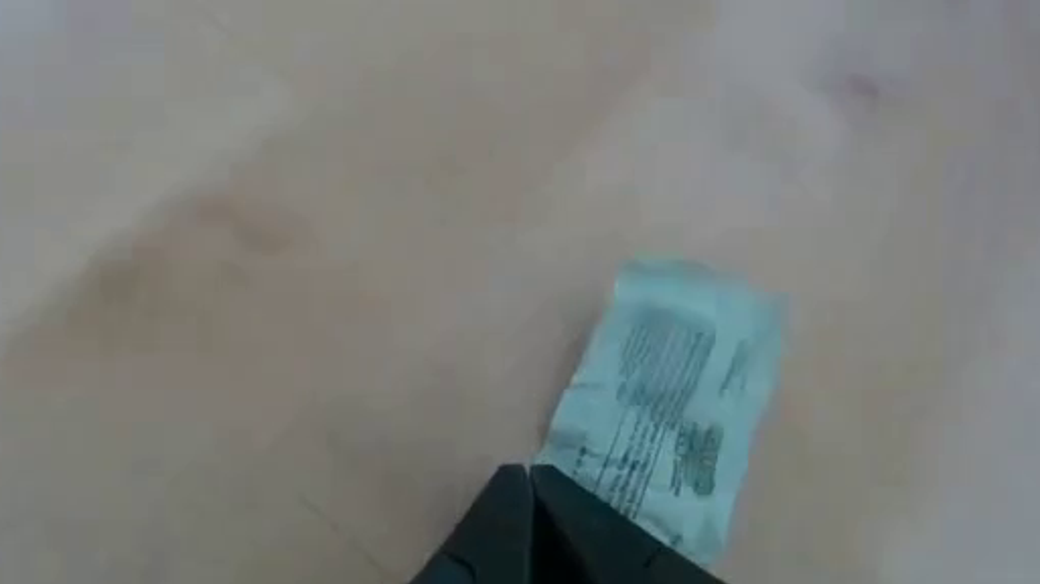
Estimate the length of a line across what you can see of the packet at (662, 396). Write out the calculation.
Actual span ~ 3.5 cm
Endpoints: (580, 360), (753, 437)
Span in the image = sqrt((753 - 580)**2 + (437 - 360)**2) = 189 px
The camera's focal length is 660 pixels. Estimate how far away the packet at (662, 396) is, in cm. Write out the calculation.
Distance from the camera = focal length * actual span / span in the image = 660 * 3.5 / 189 = 12.2 cm
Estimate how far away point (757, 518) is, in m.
0.122
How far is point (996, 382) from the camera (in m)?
0.142
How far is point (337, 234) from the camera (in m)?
0.125
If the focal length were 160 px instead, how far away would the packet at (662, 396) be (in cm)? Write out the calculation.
Distance from the camera = focal length * actual span / span in the image = 160 * 3.5 / 189 = 3.0 cm
